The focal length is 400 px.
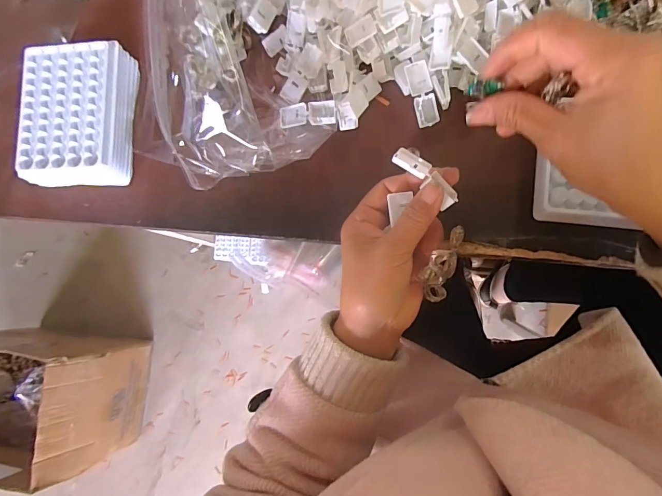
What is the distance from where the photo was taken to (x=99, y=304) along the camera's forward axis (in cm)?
118.4

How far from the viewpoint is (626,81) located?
17.5 centimetres

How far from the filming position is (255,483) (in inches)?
12.73

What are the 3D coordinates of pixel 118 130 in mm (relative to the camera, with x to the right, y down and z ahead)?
(-200, -111, 391)

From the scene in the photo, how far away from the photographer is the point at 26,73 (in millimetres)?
394

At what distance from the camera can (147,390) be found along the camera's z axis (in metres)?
1.149

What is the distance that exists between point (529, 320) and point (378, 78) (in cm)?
82.8

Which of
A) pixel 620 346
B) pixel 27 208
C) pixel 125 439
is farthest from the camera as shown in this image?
pixel 125 439

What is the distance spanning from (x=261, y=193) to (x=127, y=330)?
0.983 m

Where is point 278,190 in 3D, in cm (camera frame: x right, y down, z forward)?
(-4.9, -5.4, 37.7)

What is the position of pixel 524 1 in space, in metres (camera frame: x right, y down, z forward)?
(0.165, -0.209, 0.326)

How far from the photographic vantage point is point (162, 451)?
3.717 ft

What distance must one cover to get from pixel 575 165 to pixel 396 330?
16.4cm

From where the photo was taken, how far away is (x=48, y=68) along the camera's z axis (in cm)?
39.5

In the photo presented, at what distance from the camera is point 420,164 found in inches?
11.47

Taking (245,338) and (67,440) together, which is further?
(245,338)

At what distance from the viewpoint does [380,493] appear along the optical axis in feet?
0.750

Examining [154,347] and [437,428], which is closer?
[437,428]

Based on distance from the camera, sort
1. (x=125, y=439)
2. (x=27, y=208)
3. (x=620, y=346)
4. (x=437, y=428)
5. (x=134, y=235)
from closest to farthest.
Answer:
(x=437, y=428), (x=620, y=346), (x=27, y=208), (x=125, y=439), (x=134, y=235)

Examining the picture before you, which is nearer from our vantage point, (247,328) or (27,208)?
(27,208)

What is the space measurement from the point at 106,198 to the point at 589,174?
16.48 inches

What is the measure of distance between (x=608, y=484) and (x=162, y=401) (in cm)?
116.1

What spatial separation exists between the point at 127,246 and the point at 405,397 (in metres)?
1.049
